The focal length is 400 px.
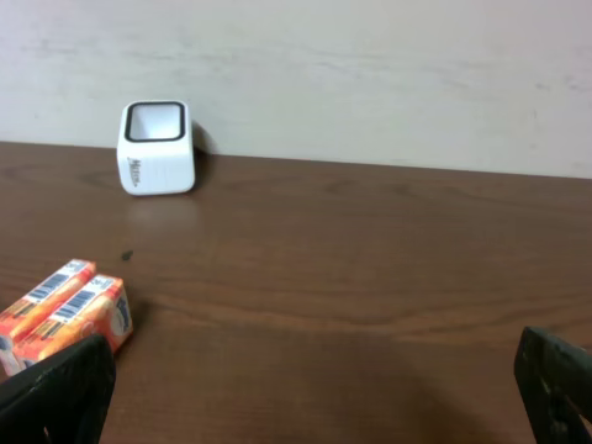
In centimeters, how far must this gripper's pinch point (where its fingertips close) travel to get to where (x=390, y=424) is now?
19.3

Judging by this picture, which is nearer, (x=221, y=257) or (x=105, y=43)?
(x=221, y=257)

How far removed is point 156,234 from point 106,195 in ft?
0.399

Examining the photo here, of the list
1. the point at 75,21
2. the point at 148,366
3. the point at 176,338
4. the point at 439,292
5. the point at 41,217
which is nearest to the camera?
the point at 148,366

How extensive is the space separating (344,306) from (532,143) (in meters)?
0.429

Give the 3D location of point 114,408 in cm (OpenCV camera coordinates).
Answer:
(-11.7, 12.0, 25.9)

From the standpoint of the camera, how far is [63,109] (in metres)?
0.606

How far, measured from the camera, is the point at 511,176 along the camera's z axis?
590 millimetres

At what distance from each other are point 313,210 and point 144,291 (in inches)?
8.54

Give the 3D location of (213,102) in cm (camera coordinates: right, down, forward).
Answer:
(-11.8, -17.3, 58.3)

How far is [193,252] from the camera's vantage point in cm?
40.5

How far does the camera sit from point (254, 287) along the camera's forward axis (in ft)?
1.184

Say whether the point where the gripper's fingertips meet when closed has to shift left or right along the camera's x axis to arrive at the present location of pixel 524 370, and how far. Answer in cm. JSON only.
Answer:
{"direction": "right", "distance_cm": 5.1}

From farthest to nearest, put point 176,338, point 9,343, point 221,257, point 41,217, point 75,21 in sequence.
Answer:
point 75,21, point 41,217, point 221,257, point 176,338, point 9,343

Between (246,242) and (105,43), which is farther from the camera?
(105,43)

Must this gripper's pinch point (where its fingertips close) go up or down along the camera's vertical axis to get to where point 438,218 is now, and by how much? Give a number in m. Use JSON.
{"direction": "up", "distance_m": 0.038}

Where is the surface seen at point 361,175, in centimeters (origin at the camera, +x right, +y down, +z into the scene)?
(9.6, -6.7, 57.7)

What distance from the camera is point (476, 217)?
0.481 meters

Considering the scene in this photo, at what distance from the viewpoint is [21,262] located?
15.13 inches

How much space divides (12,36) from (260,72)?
1.137ft

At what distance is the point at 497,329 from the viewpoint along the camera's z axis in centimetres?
32.5

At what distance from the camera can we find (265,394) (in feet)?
0.886

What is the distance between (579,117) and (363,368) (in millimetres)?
509

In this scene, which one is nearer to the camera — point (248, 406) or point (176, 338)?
point (248, 406)

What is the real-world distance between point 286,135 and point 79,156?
31.1 centimetres

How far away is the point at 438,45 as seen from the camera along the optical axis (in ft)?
1.703

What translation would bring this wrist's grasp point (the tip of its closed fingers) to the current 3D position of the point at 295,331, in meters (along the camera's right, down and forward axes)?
(-0.003, 0.052, 0.224)
